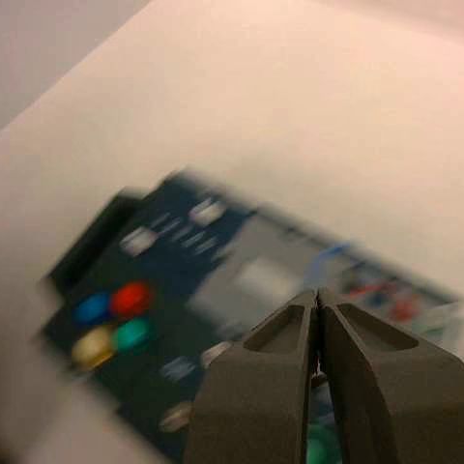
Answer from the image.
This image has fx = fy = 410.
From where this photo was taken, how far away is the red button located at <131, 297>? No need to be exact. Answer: It's 35 cm away.
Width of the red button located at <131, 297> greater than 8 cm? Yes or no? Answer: No.
